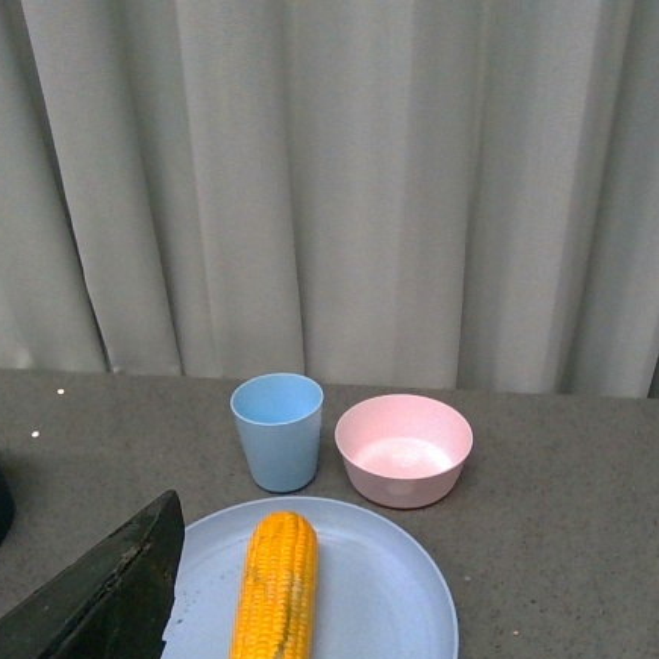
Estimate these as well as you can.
The lateral and vertical move bringing the gripper in line with the corn is 6.5 cm to the left and 23.5 cm down.
The approach depth from the fingertips to the corn is about 16.3 cm.
